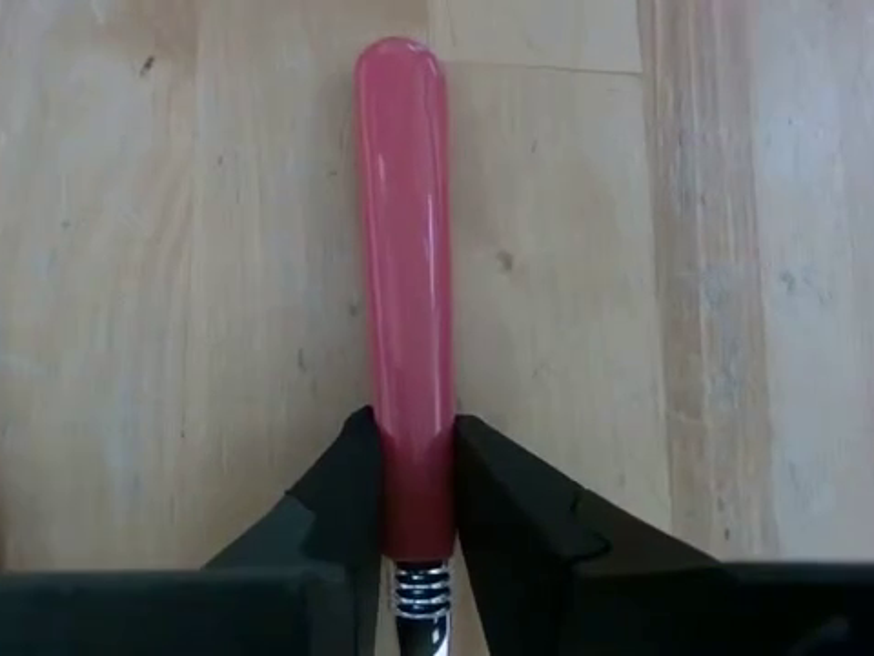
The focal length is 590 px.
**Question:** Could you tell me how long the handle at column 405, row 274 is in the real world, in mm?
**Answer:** 89 mm

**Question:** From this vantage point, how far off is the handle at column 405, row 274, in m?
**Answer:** 0.10 m

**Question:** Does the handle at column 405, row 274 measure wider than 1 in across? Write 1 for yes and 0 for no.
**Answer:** 0

